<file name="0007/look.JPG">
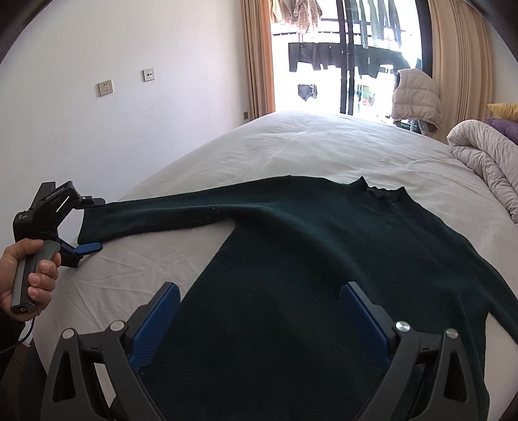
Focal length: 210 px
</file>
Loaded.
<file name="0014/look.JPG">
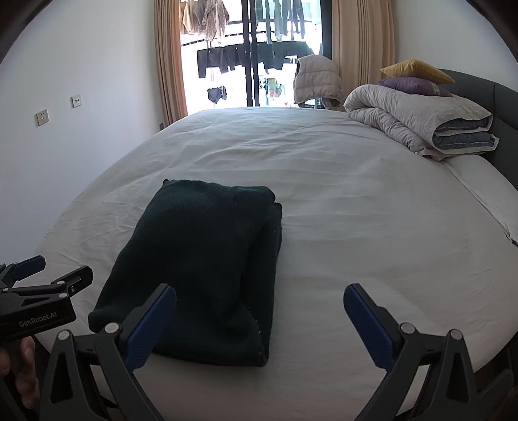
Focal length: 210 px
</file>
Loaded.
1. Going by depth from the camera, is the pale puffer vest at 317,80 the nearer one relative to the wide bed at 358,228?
No.
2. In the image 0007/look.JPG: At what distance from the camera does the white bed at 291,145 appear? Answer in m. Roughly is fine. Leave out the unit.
0.68
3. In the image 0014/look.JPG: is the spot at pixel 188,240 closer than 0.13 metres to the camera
No.
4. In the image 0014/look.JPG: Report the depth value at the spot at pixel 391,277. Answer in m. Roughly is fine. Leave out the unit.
0.25
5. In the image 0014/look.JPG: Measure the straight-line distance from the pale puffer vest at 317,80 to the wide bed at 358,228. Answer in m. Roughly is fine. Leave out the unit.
2.25
